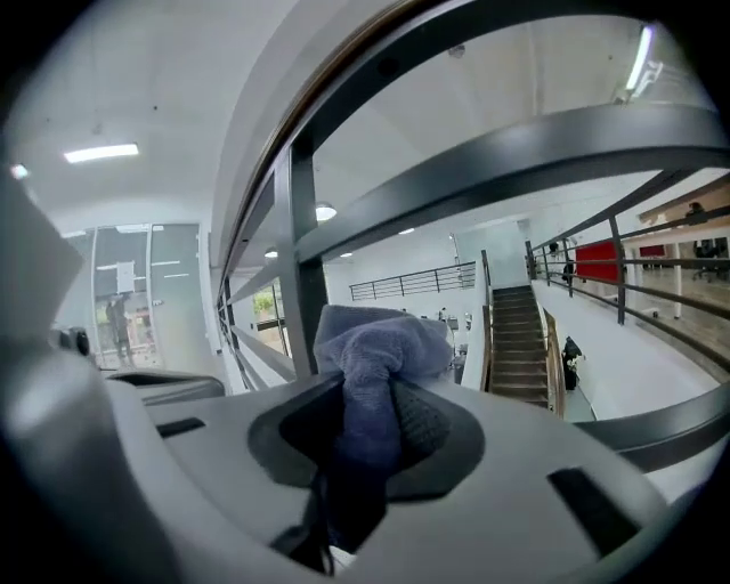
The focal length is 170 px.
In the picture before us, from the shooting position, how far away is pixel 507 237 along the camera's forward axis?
5.828 meters

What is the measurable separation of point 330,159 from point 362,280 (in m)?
6.343

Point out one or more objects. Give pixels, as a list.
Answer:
- post (300, 268)
- cloth (371, 343)

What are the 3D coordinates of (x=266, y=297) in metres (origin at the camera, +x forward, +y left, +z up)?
(7.124, 4.380, -0.346)

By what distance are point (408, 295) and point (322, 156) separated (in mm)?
5872

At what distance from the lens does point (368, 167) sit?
397.9 cm

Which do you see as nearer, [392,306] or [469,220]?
[469,220]

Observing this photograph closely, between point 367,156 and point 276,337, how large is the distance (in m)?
7.638

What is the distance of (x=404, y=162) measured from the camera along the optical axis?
3.950 metres

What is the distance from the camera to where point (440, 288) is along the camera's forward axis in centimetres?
660.5

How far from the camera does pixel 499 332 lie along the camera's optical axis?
3807 mm

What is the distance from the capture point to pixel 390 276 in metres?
8.069

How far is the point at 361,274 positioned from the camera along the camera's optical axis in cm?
923.9

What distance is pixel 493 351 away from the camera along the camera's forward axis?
11.648ft

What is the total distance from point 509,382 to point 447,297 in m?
3.703

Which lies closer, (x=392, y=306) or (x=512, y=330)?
(x=512, y=330)

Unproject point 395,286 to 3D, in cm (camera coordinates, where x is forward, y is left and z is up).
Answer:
(779.5, -141.0, 11.7)

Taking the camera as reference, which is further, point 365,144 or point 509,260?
point 509,260
